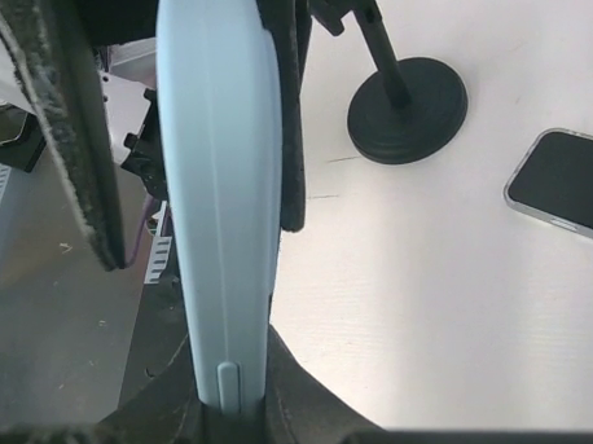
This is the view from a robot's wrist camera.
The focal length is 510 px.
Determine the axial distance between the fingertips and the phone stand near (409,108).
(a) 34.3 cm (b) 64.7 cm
a
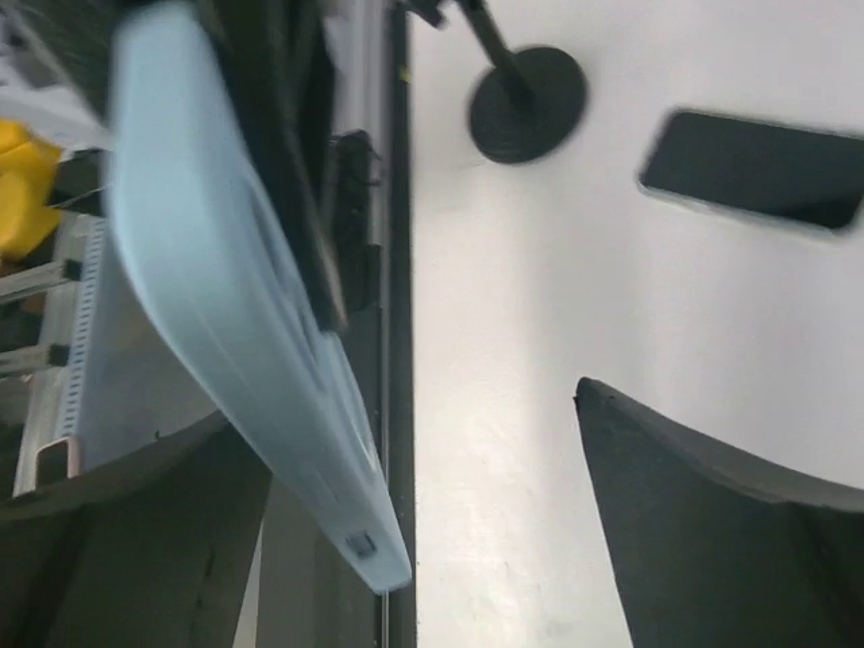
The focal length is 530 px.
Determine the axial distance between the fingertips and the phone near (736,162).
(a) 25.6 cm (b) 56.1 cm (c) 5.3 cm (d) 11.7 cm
a
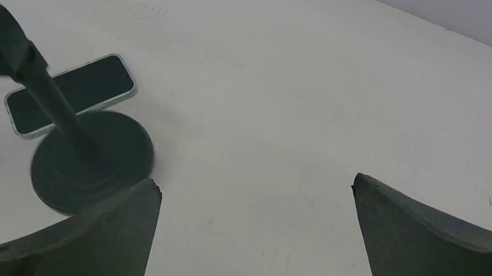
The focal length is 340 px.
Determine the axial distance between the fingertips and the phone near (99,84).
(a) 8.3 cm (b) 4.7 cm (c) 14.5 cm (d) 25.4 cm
d
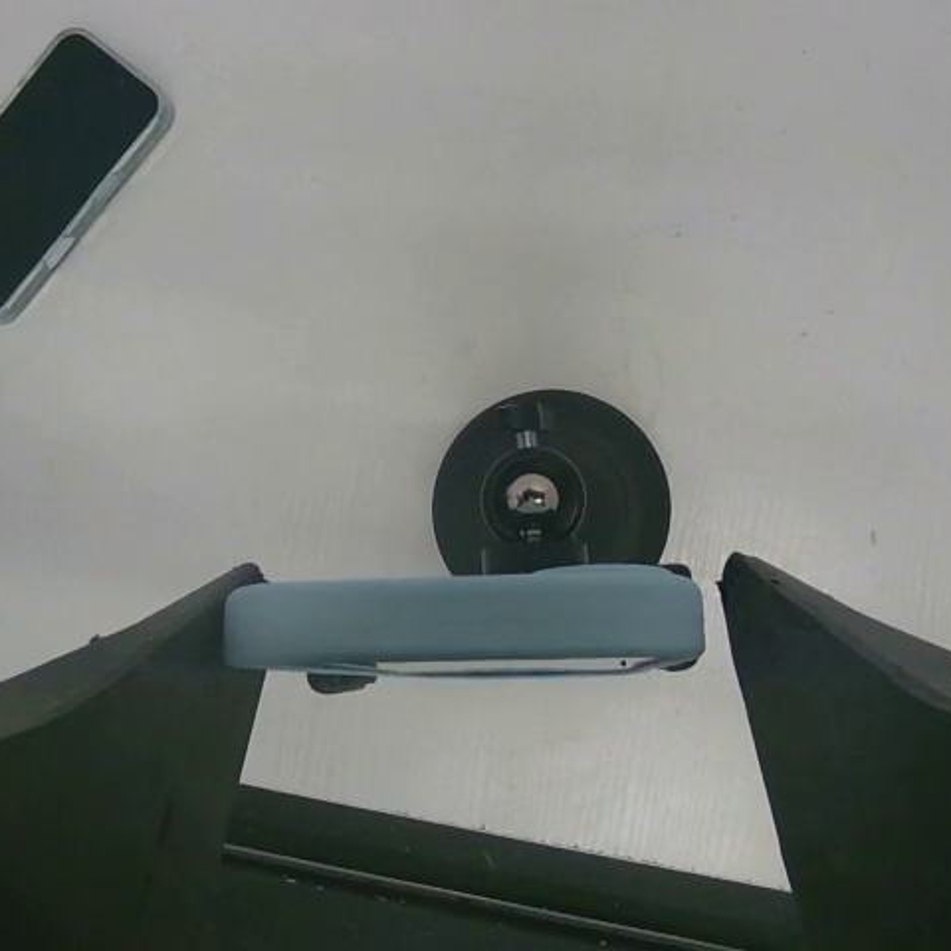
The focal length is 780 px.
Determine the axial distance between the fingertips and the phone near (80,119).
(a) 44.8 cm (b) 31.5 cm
b
